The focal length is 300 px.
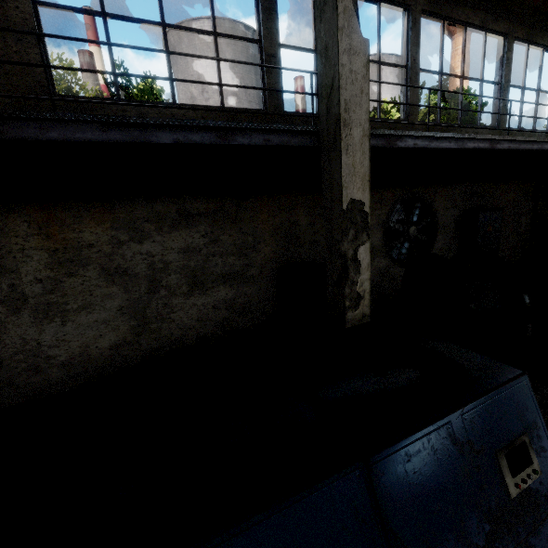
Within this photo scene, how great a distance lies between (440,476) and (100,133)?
13.4ft

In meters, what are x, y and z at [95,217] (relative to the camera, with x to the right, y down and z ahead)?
(-3.15, -1.00, 5.34)

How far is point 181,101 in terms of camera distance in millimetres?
72882

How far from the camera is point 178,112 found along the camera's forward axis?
560 cm

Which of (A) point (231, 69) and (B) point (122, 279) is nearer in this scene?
(B) point (122, 279)

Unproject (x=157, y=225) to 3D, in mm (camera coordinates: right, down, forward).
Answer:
(-2231, -942, 5773)

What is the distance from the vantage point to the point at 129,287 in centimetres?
576

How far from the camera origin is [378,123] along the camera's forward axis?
7.49 metres

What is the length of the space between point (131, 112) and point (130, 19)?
1.49m

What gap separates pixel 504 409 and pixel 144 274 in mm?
5686

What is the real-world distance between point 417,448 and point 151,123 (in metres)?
3.73

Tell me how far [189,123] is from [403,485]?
3.77 metres

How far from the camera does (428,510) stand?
1517 mm

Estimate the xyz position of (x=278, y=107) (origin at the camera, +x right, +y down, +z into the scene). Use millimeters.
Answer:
(93, -3556, 6353)

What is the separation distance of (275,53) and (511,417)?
710 centimetres

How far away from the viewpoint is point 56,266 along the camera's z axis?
522 centimetres

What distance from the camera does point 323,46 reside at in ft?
12.2

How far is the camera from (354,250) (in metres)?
4.15

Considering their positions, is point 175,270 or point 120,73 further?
point 175,270

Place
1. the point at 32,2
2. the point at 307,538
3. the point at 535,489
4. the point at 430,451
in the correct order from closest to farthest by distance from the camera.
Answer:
the point at 307,538 < the point at 430,451 < the point at 535,489 < the point at 32,2

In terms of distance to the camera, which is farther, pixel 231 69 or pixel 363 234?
pixel 231 69

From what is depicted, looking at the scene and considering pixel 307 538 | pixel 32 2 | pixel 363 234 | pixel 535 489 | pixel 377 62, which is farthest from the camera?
pixel 377 62

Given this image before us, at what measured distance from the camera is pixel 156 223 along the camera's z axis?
576 centimetres
